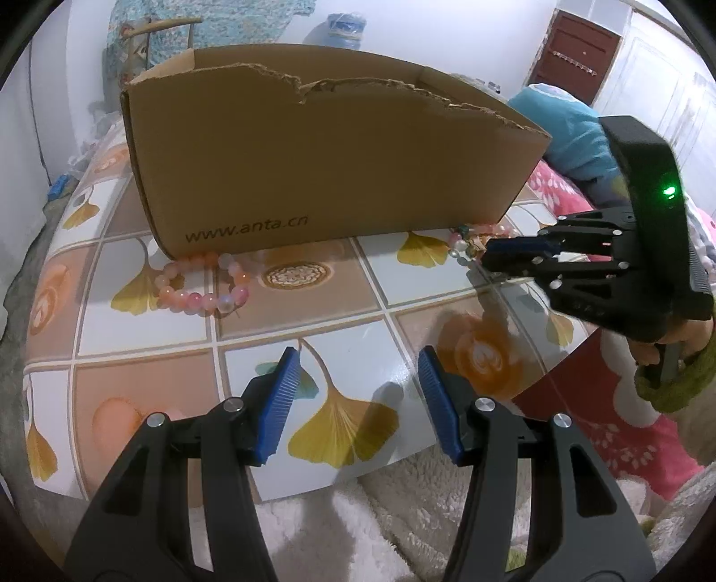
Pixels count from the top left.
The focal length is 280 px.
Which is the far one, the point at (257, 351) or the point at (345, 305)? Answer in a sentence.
Comparing how far the point at (257, 351) and the point at (345, 305) are from the camera, the farther is the point at (345, 305).
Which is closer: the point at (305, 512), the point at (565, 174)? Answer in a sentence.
In the comparison between the point at (305, 512) and the point at (565, 174), the closer to the camera is the point at (305, 512).
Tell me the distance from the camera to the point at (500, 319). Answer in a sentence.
In this image, the depth of the point at (500, 319) is roughly 18.0 cm.
